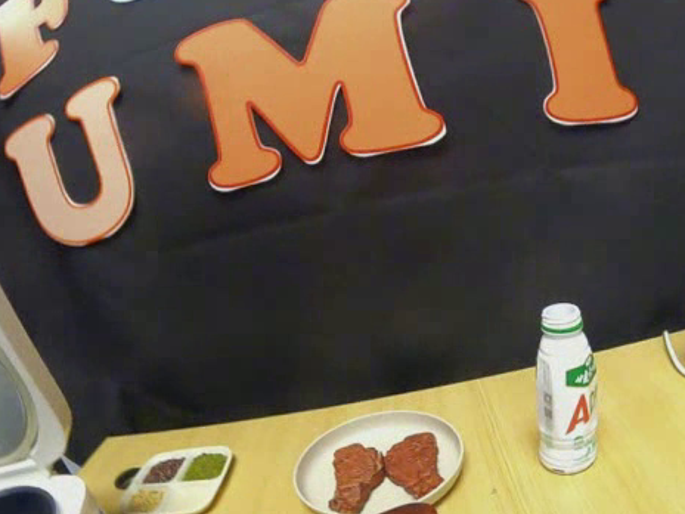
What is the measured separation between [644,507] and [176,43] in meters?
0.936

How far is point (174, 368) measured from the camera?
82.6cm

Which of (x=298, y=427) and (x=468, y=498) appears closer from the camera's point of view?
(x=468, y=498)

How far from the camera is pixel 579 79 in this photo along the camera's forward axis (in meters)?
0.612

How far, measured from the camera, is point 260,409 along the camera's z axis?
82.1 centimetres

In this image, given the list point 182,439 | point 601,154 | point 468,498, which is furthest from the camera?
point 182,439

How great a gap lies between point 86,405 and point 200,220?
0.565 metres

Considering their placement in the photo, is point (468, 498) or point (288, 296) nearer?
point (468, 498)

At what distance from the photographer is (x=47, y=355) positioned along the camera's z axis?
87.3 centimetres

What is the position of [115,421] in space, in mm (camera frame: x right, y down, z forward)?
(-508, 386, 891)

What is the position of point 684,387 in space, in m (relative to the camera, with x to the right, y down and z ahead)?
(0.441, 0.173, 0.469)

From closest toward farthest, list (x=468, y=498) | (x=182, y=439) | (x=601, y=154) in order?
(x=468, y=498)
(x=601, y=154)
(x=182, y=439)

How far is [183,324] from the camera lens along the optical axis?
0.796 meters

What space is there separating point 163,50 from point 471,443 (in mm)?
814

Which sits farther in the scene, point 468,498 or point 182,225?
point 182,225

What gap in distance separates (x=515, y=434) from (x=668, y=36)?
76.0 centimetres

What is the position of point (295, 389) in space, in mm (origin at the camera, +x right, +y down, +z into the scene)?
(-84, 261, 794)

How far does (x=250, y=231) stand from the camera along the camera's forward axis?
0.734 m

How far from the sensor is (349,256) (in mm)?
722

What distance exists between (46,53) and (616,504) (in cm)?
116.2

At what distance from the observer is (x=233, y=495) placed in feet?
1.692

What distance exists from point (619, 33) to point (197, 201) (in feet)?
2.457

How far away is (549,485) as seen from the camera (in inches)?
15.27
